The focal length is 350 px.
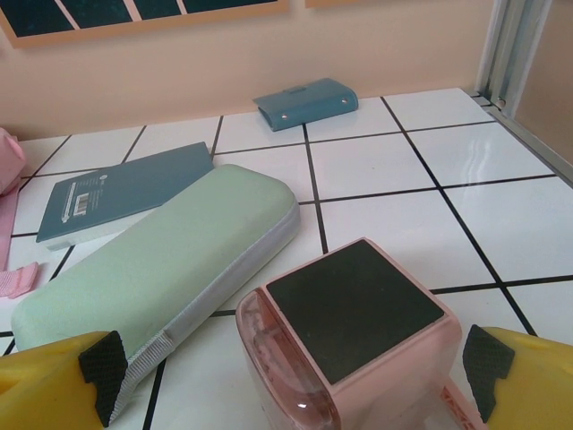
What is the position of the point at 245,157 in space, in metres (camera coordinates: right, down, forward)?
(-0.041, -0.063, 0.360)

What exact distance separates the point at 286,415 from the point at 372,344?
0.106 feet

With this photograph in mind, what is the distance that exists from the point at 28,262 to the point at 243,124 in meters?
0.255

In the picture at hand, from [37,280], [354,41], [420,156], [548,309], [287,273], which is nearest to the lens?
[287,273]

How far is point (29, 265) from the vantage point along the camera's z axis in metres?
0.271

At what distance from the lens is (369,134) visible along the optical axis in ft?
1.203

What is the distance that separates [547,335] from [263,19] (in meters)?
0.404

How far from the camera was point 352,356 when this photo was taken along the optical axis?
0.103 meters

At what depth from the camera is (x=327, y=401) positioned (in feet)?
0.321

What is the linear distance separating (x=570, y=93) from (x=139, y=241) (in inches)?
16.44

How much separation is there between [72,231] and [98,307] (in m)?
0.133

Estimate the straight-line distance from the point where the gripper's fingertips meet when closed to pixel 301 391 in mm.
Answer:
16

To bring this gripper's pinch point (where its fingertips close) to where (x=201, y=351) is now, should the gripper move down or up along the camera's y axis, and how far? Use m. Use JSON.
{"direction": "down", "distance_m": 0.040}

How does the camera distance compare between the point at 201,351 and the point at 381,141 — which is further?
the point at 381,141

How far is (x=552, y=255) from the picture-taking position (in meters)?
0.221

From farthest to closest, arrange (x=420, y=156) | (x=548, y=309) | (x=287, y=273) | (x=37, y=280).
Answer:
(x=420, y=156) > (x=37, y=280) > (x=548, y=309) > (x=287, y=273)

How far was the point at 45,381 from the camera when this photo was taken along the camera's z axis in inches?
2.61

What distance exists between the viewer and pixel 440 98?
412mm

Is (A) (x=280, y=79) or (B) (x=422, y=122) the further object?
(A) (x=280, y=79)

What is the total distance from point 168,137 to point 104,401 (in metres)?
0.371

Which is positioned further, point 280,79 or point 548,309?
point 280,79

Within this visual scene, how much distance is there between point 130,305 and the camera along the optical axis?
0.571 ft

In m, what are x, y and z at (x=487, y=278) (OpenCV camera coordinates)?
(0.123, 0.036, 0.214)

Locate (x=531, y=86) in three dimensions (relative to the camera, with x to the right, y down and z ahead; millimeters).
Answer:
(283, -153, 404)

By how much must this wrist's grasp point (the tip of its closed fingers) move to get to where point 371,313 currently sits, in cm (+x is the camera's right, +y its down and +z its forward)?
(2.5, -0.4, 2.1)

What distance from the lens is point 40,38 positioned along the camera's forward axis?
1.350ft

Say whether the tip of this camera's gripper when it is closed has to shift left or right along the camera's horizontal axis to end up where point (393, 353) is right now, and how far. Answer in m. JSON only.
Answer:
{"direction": "right", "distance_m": 0.030}
